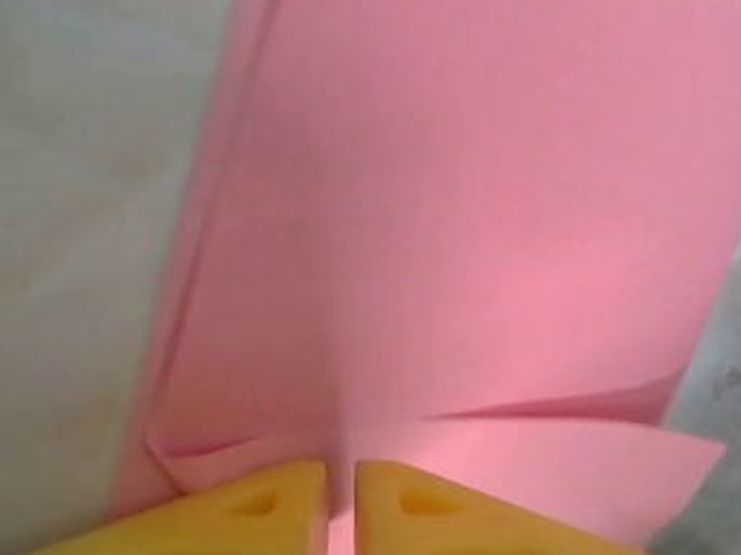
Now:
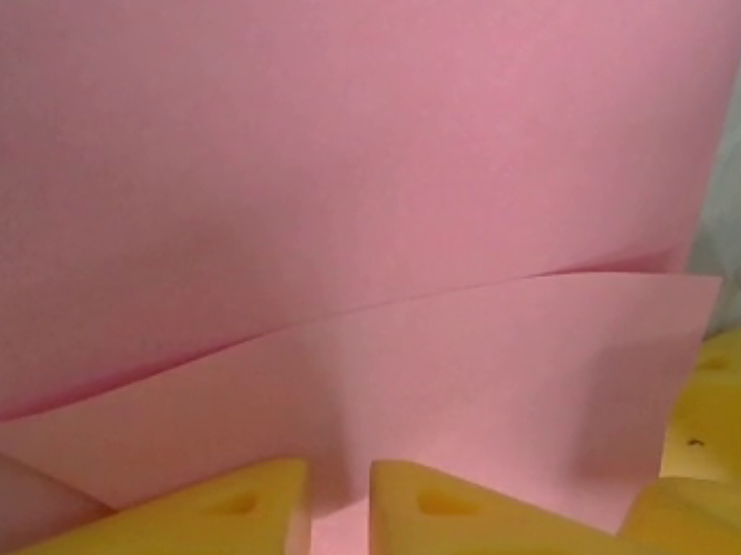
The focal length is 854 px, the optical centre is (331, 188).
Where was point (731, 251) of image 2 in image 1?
[715, 360]
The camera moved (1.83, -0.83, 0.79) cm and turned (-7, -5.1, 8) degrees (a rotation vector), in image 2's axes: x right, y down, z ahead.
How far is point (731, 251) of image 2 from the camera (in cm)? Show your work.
Same point in image 1: (715, 360)
Lens distortion: small
With the camera's turn undone = (715, 360) rotated by (7, 5.1, -8) degrees = (818, 197)
Disparity in x = 818 - 731 = 87 px
Pixels from centre = 818 - 331 = 487 px
Depth = (focal length * move right - pixels from centre * move ahead) / disparity = (854 * 1.83 - 487 * 0.79) / 87 = (1562.82 - 384.73) / 87 = 1178.09 / 87 = 13.5 cm
